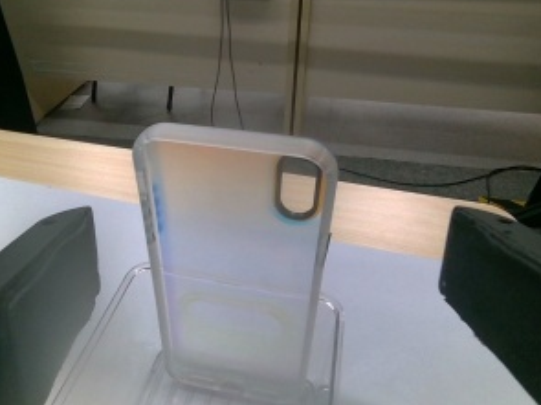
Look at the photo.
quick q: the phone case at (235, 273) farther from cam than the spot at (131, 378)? No
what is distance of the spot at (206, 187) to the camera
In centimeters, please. 14.9 cm
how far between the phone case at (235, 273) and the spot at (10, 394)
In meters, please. 0.118 m
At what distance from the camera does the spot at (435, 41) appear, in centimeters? 125.0 cm
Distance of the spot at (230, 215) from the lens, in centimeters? 15.6 cm
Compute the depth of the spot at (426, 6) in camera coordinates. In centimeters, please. 119.2 cm
